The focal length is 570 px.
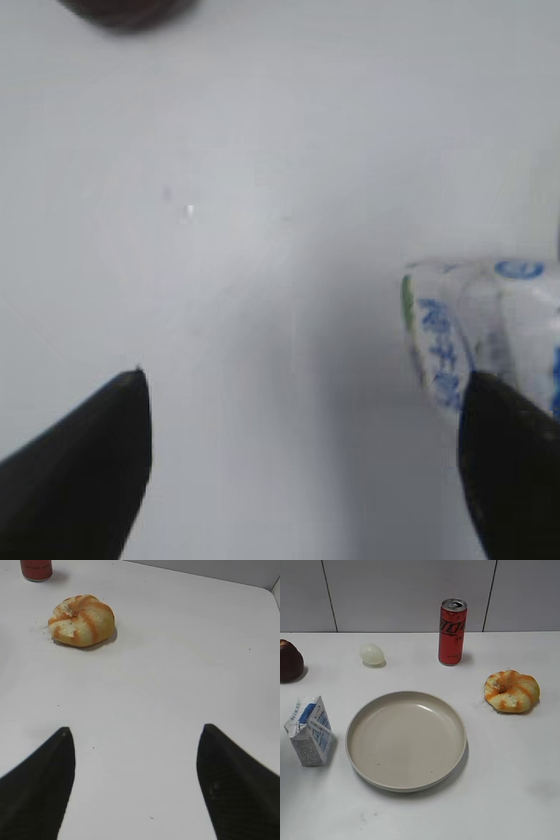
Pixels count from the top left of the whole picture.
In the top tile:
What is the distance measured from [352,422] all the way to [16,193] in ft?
0.635

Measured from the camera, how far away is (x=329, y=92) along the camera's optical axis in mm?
270

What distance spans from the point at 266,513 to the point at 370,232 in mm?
143

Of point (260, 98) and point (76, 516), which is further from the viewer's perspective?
point (260, 98)

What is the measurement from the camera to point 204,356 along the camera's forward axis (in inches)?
10.86

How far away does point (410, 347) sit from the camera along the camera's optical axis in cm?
27.2

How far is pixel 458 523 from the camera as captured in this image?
281 millimetres

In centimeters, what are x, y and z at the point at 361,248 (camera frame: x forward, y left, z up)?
(27.3, -3.9, 1.5)

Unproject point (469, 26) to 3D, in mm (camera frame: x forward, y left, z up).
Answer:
(269, -90, 120)

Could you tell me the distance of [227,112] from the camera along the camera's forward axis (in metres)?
0.271

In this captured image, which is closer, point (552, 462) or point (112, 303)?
point (552, 462)

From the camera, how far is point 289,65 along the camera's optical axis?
27.0 centimetres

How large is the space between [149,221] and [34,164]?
60 mm

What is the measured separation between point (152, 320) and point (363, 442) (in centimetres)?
11.7

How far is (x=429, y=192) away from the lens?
0.271 metres

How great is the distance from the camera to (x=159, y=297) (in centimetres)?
27.5

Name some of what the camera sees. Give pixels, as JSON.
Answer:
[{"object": "milk", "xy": [496, 333]}]
